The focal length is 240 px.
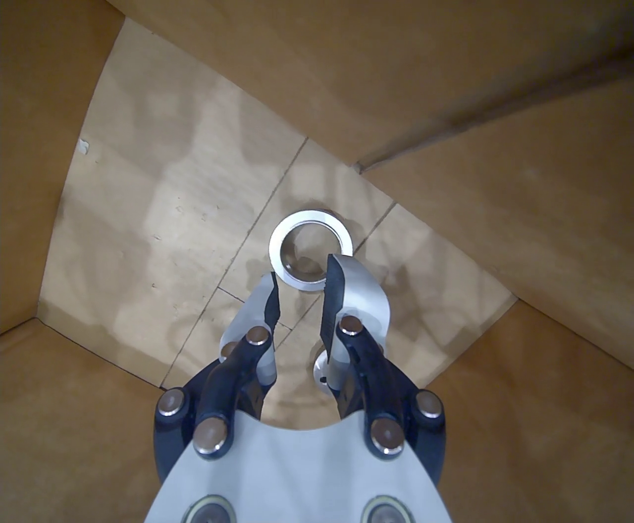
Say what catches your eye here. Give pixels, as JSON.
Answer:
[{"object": "flat silver metal ring", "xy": [311, 249]}]

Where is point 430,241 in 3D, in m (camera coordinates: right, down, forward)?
(0.078, -0.014, 0.158)

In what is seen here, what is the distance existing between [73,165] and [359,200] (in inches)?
7.35

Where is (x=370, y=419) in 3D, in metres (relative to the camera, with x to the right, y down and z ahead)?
(0.015, 0.039, 0.061)

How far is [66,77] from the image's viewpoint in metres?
0.113

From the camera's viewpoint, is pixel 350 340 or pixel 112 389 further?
pixel 112 389

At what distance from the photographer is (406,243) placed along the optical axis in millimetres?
158

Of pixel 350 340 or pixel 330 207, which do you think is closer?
pixel 350 340

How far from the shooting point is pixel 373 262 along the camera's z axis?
0.162m

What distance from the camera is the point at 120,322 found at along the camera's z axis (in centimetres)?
18.0

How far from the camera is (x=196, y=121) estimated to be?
14.0 centimetres

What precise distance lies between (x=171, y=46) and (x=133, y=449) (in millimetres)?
258

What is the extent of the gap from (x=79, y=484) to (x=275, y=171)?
0.719 ft

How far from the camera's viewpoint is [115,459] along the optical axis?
0.148 m

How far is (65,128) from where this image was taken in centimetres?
12.9

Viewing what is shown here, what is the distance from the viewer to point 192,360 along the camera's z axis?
0.189 metres

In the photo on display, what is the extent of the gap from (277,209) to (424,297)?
0.385 ft
